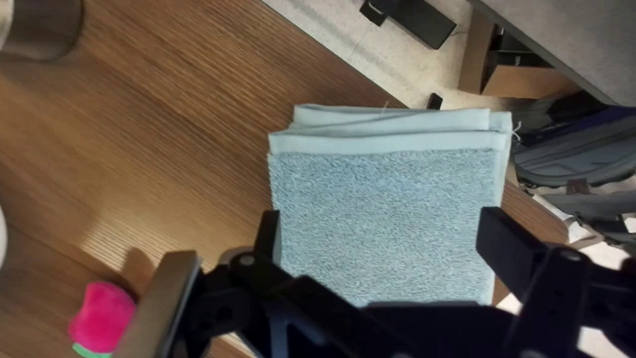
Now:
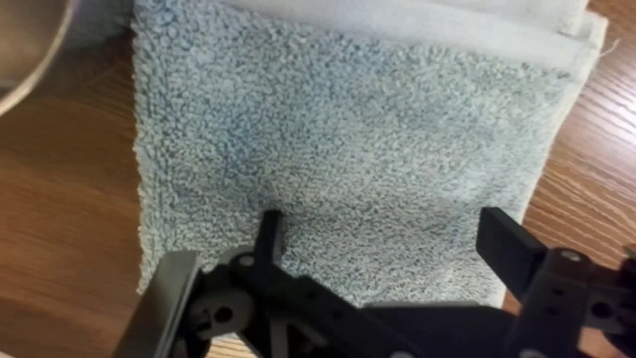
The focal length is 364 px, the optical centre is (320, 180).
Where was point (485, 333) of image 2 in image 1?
on the gripper
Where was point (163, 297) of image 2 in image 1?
on the gripper
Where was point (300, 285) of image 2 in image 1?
on the gripper
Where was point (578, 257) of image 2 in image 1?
on the gripper
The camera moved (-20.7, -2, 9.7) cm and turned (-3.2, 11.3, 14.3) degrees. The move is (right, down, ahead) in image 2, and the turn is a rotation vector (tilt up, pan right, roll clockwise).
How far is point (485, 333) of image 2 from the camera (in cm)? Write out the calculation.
In image 1: it moves with the camera, so can't triangulate
Depth: about 8.6 cm
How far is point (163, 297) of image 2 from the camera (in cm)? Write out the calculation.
In image 1: it moves with the camera, so can't triangulate
Depth: about 9.5 cm
